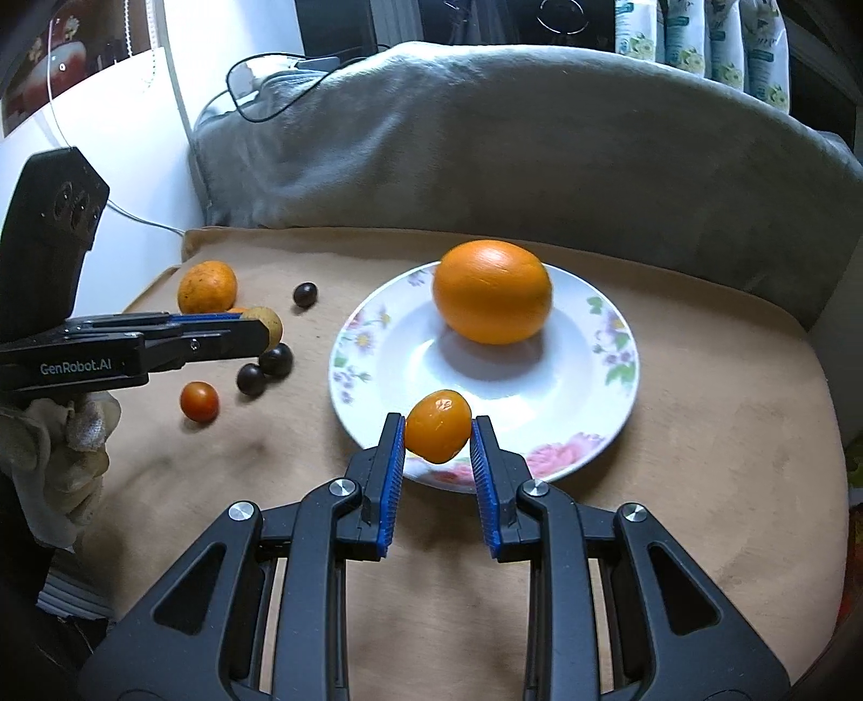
Input: which is longer irl, the large orange seen at (x=492, y=288) or the red tomato seen at (x=199, y=400)
Output: the large orange
Input: Answer up or down. In the frame, which way is the large orange seen at (x=492, y=288) from the red tomato seen at (x=199, y=400)?
Output: up
Input: Which side of the image would the red tomato seen at (x=199, y=400) move toward on its way to the white floral plate seen at (x=555, y=392), the left or the right?
Output: right
Input: Going by the photo, to move the red tomato seen at (x=199, y=400) to where the large orange seen at (x=492, y=288) is, would you go right or left?
Output: right
